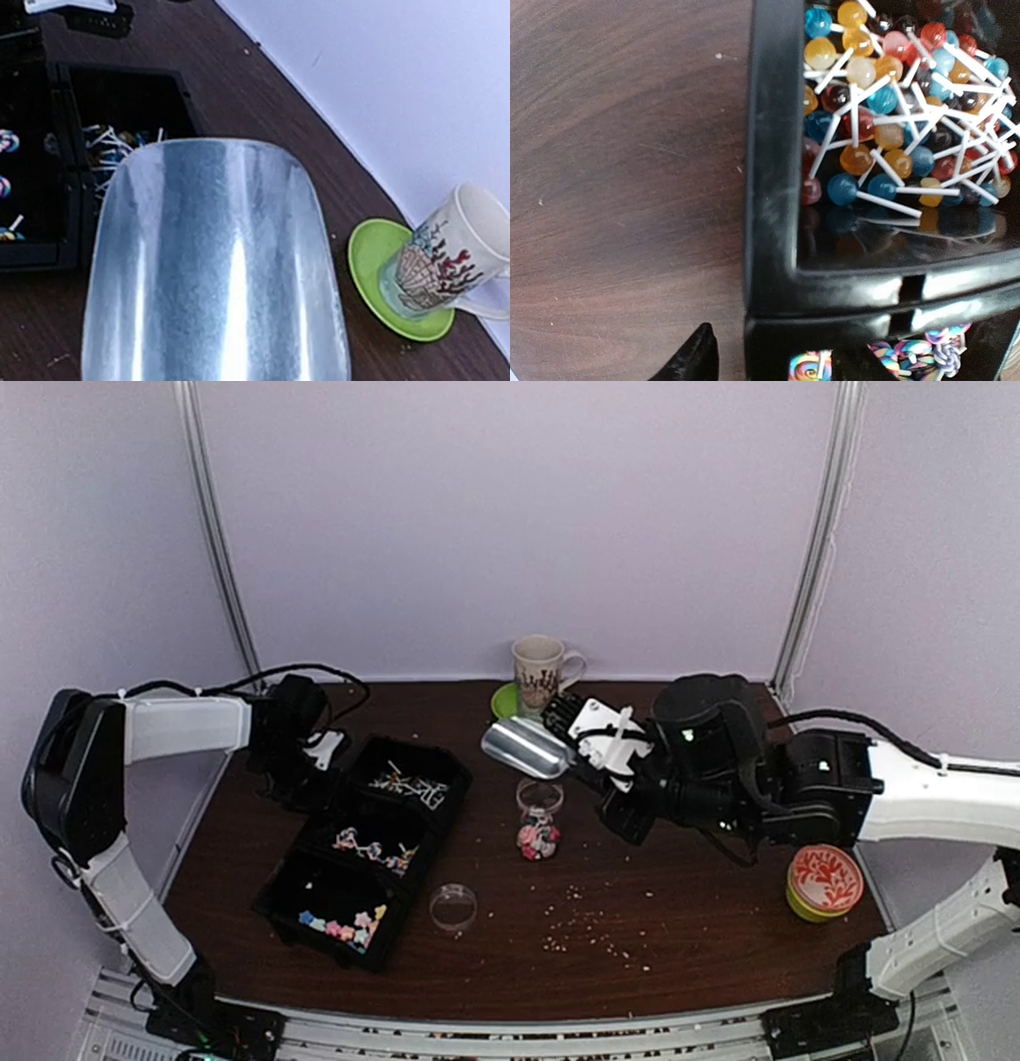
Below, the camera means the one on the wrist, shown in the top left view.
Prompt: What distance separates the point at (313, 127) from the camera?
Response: In camera coordinates, the point at (313, 127) has a depth of 69.0 cm.

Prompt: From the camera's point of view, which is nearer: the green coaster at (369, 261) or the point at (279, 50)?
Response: Between the green coaster at (369, 261) and the point at (279, 50), the lens is nearest to the green coaster at (369, 261).

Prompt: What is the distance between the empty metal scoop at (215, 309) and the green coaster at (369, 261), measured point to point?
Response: The direct distance between the empty metal scoop at (215, 309) and the green coaster at (369, 261) works out to 46.0 cm.

